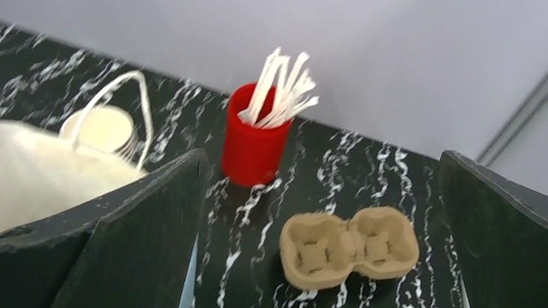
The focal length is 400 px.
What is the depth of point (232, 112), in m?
0.629
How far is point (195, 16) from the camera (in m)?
0.747
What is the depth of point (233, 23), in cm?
74.5
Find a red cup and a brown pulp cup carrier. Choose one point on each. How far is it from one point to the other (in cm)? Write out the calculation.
Red cup: at (254, 149), depth ≈ 64.5 cm
Brown pulp cup carrier: at (324, 248), depth ≈ 63.2 cm
Gap across the image ≈ 19.3 cm
Depth gap = 64.5 - 63.2 = 1.3 cm
Distance = √(gap across the image² + depth gap²) = √(19.3² + 1.3²) = 19.3 cm
